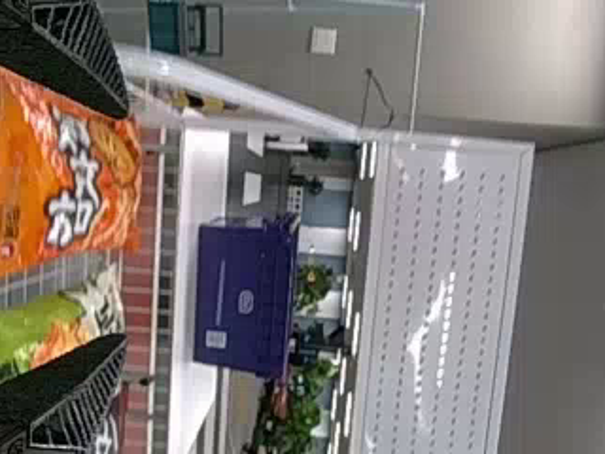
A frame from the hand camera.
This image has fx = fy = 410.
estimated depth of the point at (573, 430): 2.20 m
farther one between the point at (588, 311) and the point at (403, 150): The point at (588, 311)
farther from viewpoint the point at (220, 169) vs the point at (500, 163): The point at (220, 169)
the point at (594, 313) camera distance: 2.12 m
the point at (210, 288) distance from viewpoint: 1.39 m
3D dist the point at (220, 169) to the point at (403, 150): 1.15 m
